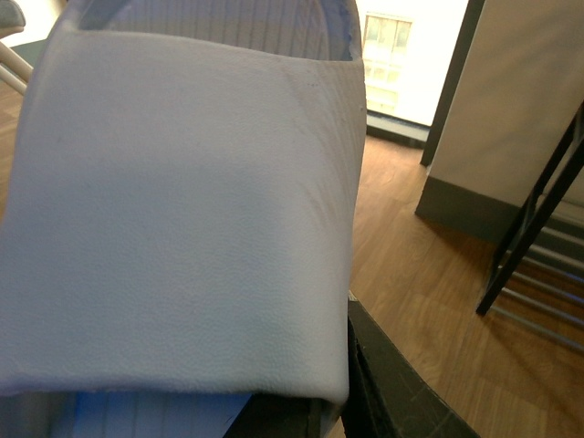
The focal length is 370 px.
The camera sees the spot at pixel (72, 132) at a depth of 0.071 meters.
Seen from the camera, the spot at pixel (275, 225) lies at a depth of 0.066 meters.
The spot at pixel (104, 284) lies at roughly 0.061 meters from the camera.
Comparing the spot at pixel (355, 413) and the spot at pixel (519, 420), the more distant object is the spot at pixel (519, 420).
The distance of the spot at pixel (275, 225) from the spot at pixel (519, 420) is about 0.648 meters.
